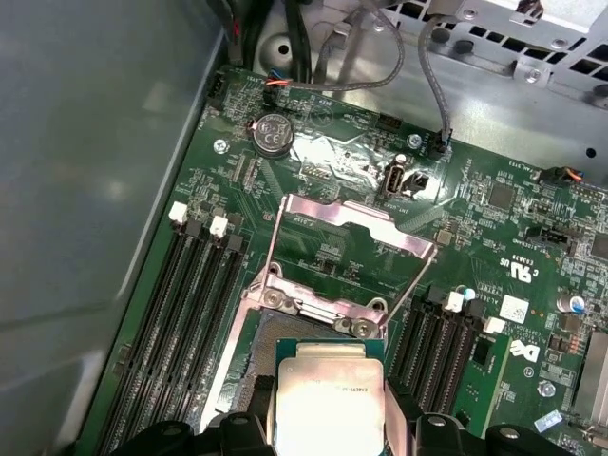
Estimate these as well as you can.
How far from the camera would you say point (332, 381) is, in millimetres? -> 146 mm.
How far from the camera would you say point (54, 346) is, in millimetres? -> 142 mm.
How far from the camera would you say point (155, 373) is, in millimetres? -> 182 mm.
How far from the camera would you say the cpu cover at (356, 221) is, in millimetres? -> 141 mm.
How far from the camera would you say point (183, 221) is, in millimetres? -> 177 mm.
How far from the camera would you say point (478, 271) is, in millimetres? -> 192 mm.
